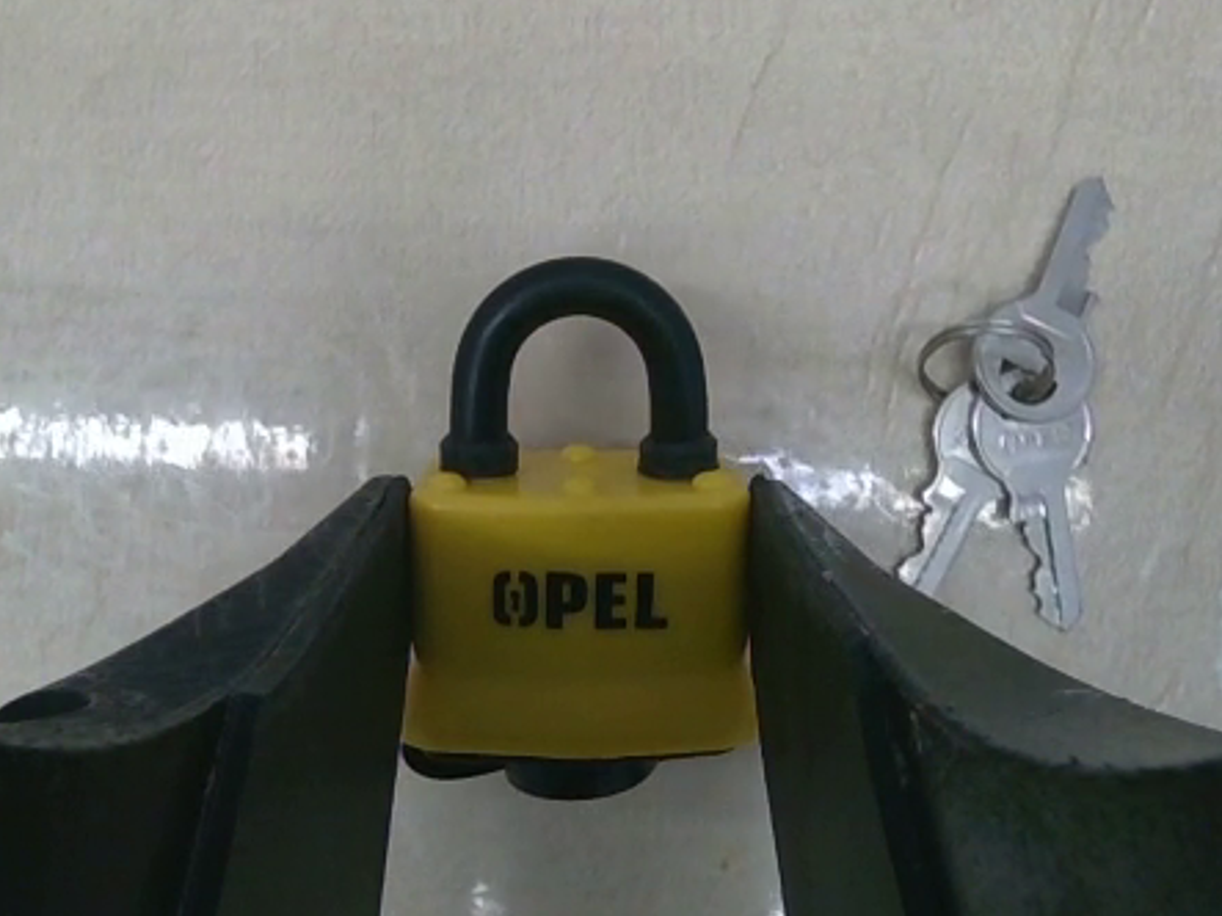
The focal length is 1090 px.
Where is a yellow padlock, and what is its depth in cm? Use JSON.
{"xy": [580, 633], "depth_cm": 13.3}
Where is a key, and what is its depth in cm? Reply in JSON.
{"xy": [961, 489], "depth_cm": 16.8}
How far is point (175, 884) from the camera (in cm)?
6.4
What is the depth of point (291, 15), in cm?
17.4
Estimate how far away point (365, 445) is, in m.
0.170
